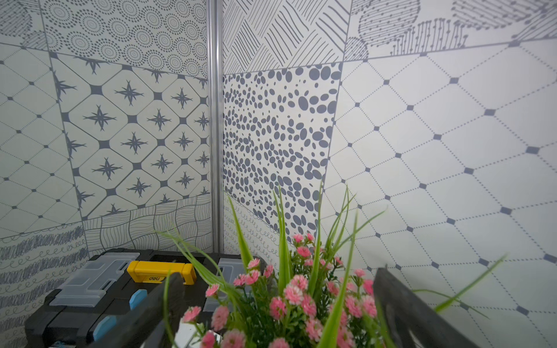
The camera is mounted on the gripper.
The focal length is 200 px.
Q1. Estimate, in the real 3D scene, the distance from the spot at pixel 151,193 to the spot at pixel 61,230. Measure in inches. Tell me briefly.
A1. Estimated: 7.3 in.

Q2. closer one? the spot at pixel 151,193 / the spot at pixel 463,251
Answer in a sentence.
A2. It looks like the spot at pixel 463,251 is nearer.

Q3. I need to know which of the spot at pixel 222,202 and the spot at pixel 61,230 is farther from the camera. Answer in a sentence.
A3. The more distant is the spot at pixel 222,202.

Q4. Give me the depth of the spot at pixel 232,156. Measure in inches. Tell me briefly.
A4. Approximately 22.8 in.

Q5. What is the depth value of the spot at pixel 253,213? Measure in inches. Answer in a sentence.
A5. The depth is 21.1 in.

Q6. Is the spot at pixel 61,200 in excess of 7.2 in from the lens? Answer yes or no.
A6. yes

